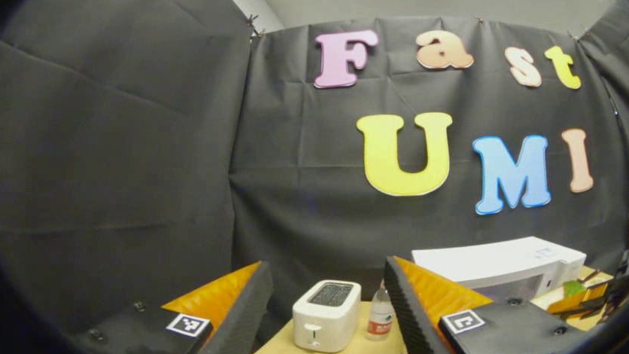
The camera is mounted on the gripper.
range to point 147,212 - 57.5 cm.
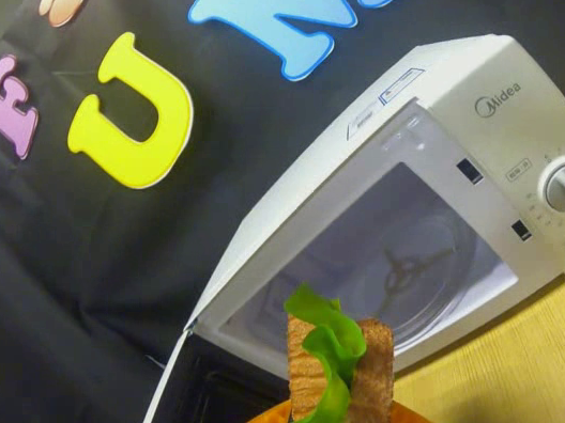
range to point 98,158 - 69.3 cm.
